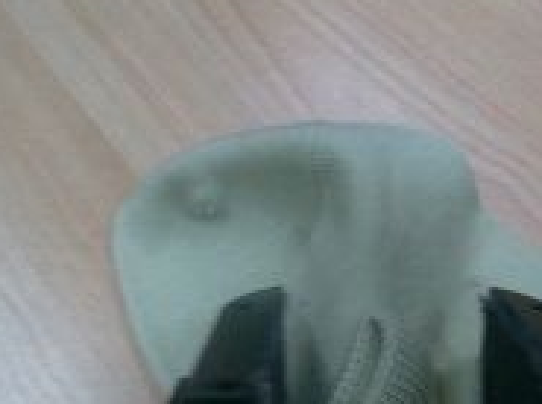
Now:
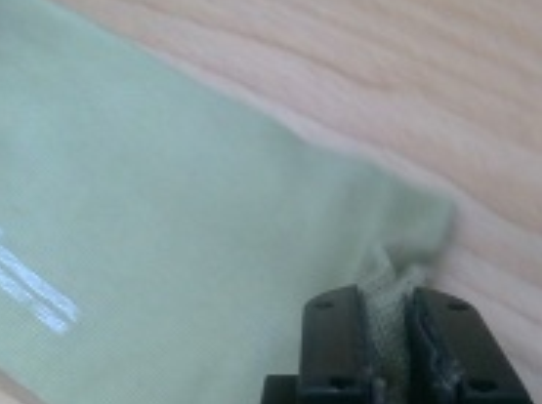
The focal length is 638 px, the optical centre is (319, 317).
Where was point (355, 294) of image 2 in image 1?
moved
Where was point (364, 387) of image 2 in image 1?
on the gripper
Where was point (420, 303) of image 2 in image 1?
on the gripper
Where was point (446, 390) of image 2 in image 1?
on the gripper
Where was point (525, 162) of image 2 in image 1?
out of view
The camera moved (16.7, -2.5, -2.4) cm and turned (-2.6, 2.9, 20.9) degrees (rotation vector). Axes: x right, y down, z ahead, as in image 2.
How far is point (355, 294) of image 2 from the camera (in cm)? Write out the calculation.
Same point in image 1: it moved, so can't triangulate
Estimated depth ≈ 10.6 cm
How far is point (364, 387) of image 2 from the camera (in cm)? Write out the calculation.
Same point in image 1: it moves with the camera, so can't triangulate
Estimated depth ≈ 7.8 cm
